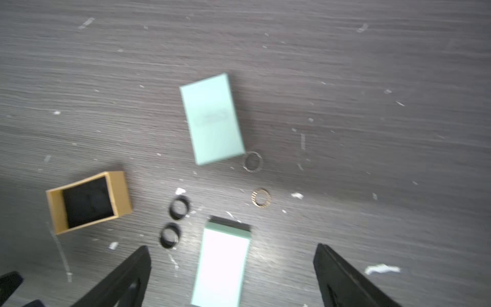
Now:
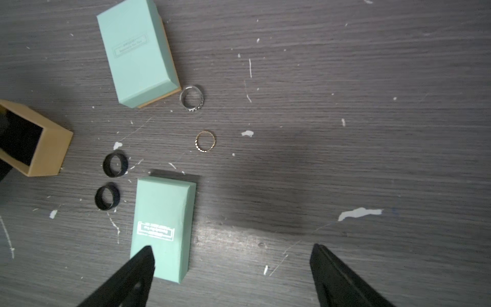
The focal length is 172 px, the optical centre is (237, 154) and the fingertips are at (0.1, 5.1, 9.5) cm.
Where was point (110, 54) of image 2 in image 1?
[192, 122]
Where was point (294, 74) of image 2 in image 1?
[339, 152]
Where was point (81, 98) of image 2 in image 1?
[148, 144]
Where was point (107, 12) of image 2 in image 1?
[191, 86]
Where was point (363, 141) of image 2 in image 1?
[389, 213]
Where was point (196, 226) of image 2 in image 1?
[247, 268]
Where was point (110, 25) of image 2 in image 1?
[193, 98]
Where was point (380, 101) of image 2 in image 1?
[403, 183]
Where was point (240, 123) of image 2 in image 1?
[291, 186]
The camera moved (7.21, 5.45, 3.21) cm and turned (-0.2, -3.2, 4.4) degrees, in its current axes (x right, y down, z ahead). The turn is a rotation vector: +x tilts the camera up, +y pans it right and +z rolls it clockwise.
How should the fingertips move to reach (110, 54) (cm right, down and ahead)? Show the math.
In image 1: (192, 122)
Lens distortion: small
With the camera's turn undone = (192, 122) rotated by (0.2, 3.2, -4.4) degrees = (200, 125)
Shift in x = 200 - 110 = 90 px
Pixels from centre = 200 - 237 = -37 px
Depth = (focal length * move right - pixels from centre * move ahead) / shift = (172 * 7.21 - (-37) * 3.21) / 90 = (1240.12 - (-118.77)) / 90 = 1358.89 / 90 = 15.1 cm
Right of the camera: about -11.2 cm
Down from the camera: about -8.3 cm
Offset = (right, down, depth) - fingertips = (-11.2, -8.3, 15.1) - (0.1, 5.1, 9.5) = (-11.3, -13.4, 5.6) cm
Would the fingertips close on that exact spot? no
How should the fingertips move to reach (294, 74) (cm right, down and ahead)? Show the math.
In image 1: (339, 152)
Lens distortion: small, but non-square pixels can throw off triangulation
Depth by eye: about 15.2 cm
Right of the camera: about 5.1 cm
Down from the camera: about -6.6 cm
Offset = (right, down, depth) - fingertips = (5.1, -6.6, 15.2) - (0.1, 5.1, 9.5) = (5.0, -11.7, 5.7) cm
Would the fingertips close on that exact spot? no
